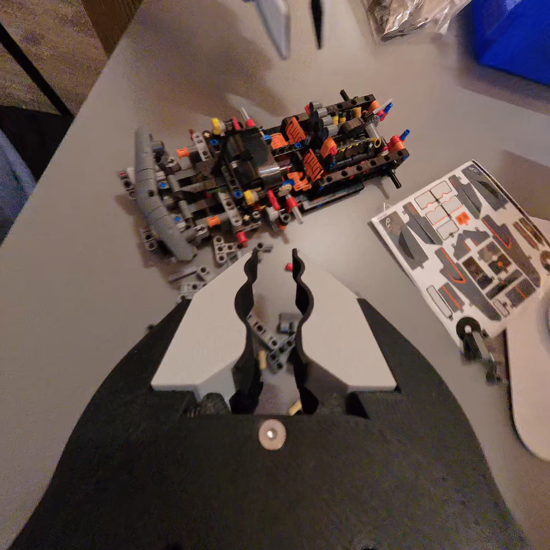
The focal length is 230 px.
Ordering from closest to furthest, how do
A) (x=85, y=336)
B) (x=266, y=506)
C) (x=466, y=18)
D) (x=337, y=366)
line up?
(x=266, y=506) → (x=337, y=366) → (x=85, y=336) → (x=466, y=18)

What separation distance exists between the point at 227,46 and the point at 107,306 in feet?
0.952

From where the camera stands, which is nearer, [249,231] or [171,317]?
[171,317]

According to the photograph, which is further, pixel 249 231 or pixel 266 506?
pixel 249 231

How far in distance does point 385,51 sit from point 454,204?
0.211m

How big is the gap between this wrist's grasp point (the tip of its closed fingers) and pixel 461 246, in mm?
201

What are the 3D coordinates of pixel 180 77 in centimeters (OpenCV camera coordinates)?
(-9.5, -19.8, 23.1)

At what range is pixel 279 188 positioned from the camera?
18.8 cm

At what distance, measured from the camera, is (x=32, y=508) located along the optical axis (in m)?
0.141

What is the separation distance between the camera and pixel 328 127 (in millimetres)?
182

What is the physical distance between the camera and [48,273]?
17.3cm

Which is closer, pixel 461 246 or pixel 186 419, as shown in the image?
pixel 186 419

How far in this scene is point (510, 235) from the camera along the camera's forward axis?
238 mm

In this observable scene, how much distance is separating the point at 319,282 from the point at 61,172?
0.769 feet

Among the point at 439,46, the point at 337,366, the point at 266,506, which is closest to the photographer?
the point at 266,506

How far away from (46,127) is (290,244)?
0.337m

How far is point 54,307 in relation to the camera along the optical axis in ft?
0.553

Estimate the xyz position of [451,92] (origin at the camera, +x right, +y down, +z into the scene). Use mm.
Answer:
(216, -222, 282)

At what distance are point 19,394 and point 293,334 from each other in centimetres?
18.9

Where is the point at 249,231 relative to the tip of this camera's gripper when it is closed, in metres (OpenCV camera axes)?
(-0.023, -0.024, 0.052)

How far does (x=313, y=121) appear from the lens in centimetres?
18.9

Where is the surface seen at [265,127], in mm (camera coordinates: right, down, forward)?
(-10, -148, 232)

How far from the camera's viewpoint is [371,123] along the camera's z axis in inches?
8.53

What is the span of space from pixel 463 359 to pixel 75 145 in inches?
15.21

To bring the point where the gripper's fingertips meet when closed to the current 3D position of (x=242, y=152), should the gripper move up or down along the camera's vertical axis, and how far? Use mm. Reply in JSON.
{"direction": "up", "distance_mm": 78}

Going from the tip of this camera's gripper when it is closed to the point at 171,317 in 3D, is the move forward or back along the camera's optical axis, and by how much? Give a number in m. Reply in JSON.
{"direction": "back", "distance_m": 0.068}

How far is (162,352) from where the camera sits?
0.234ft
